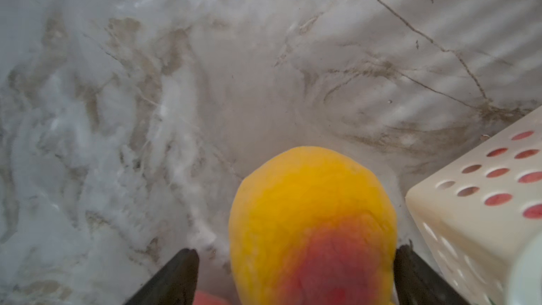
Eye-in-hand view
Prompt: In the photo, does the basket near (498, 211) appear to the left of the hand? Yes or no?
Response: No.

